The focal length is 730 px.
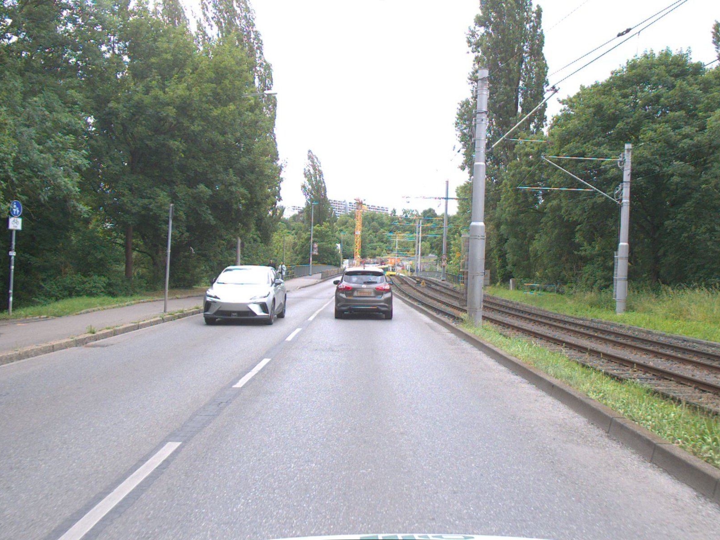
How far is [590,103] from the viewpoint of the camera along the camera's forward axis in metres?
37.4

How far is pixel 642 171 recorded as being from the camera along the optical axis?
1354 inches

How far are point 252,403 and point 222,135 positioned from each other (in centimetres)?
2304

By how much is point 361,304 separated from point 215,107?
1391cm

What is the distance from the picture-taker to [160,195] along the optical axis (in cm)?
2787

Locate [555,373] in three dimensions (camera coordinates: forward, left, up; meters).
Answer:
(9.92, -2.68, -1.35)

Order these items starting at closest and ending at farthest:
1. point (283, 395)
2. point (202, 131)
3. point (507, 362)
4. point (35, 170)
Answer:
point (283, 395)
point (507, 362)
point (35, 170)
point (202, 131)

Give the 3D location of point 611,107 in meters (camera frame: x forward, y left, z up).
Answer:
(36.46, -12.73, 7.86)

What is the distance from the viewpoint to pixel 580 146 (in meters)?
36.6

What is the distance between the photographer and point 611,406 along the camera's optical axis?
7.42 m

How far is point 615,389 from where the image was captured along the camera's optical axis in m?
8.87

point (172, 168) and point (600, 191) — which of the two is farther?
point (600, 191)

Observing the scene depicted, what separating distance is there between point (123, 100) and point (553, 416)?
83.0 ft

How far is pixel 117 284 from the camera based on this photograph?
96.9 ft

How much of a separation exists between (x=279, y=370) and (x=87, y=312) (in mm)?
11541

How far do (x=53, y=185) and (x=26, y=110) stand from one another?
221 cm

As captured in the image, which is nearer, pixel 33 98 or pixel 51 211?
pixel 33 98

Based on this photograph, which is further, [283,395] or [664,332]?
[664,332]

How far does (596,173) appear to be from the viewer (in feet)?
118

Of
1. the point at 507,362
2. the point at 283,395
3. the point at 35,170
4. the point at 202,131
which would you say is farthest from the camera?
the point at 202,131

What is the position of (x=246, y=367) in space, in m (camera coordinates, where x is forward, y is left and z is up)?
(10.91, 1.69, -1.39)

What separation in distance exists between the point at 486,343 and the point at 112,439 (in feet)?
28.0

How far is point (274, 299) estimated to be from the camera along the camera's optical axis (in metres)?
19.7
